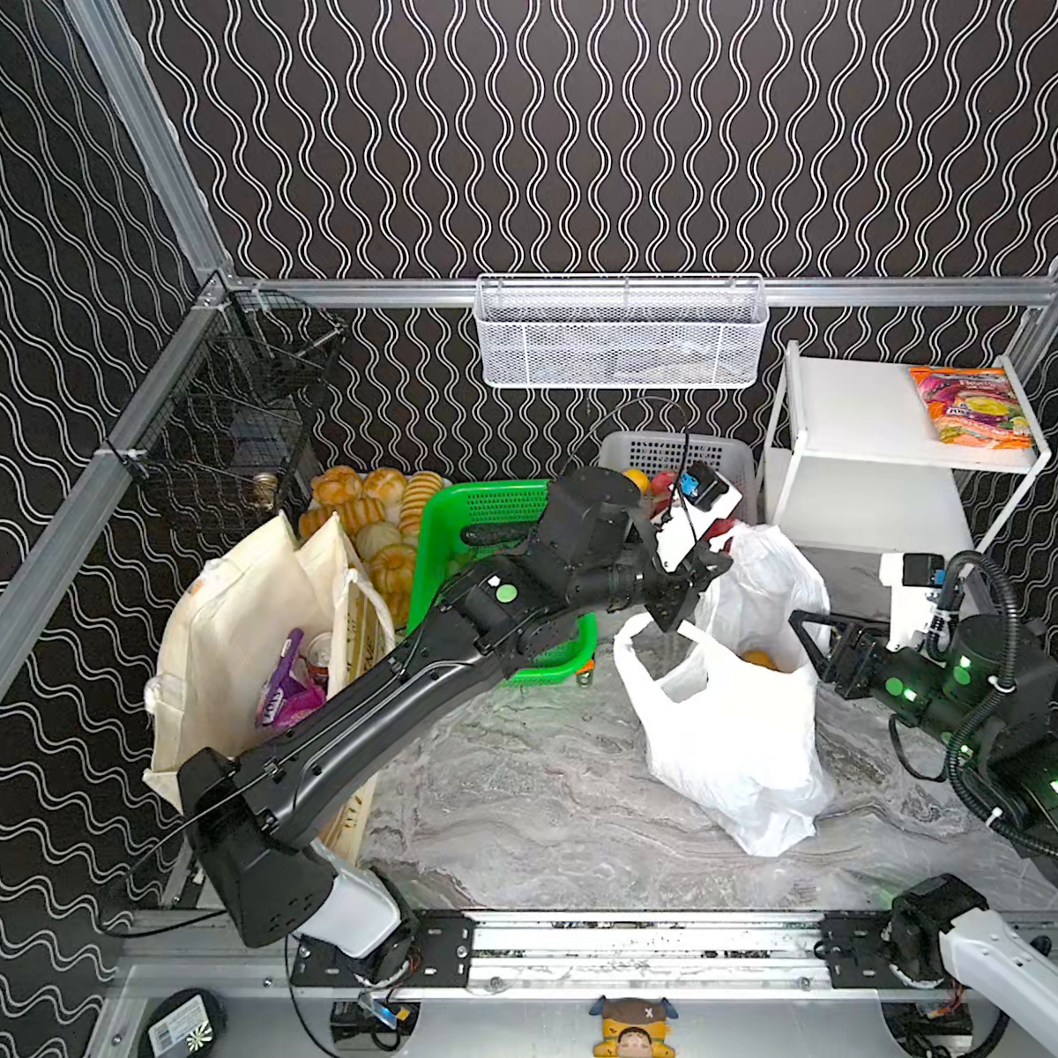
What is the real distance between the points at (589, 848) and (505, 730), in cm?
19.9
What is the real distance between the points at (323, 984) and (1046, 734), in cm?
77.7
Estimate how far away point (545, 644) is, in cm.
50.4
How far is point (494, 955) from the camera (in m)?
0.771
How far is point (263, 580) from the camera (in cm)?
79.2
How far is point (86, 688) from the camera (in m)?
0.699
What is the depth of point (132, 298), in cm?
77.4
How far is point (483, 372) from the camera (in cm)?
93.9
